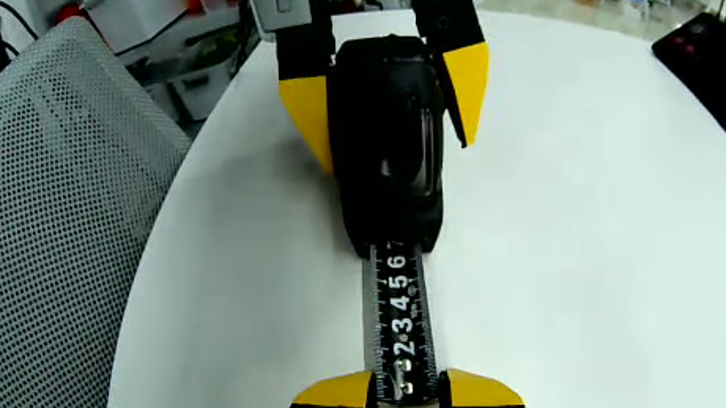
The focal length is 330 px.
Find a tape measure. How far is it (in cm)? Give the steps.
Location: (402, 334)
Opposite edges: (373, 327), (429, 320)
Apparent span = √((429 − 373)² + (327 − 320)²) = 56 px
Actual span ≈ 2.3 cm
Depth = focal length × actual span ÷ apparent span = 330 × 2.3 ÷ 56 = 13.6 cm
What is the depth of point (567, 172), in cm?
20.1
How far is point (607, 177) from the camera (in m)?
0.198
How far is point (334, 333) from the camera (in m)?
0.138
